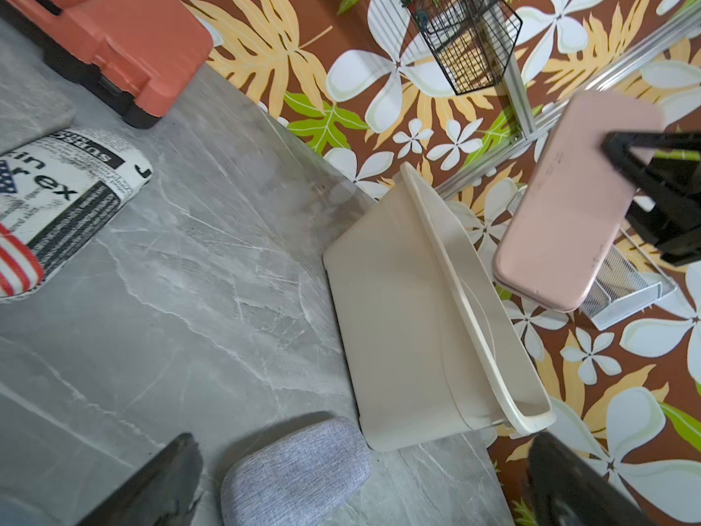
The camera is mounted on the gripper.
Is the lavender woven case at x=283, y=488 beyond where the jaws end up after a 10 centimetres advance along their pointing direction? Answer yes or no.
no
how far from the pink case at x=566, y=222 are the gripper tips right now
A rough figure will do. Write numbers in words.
twenty-four centimetres
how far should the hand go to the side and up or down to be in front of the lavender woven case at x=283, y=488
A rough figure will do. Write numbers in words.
six centimetres left, then sixteen centimetres down
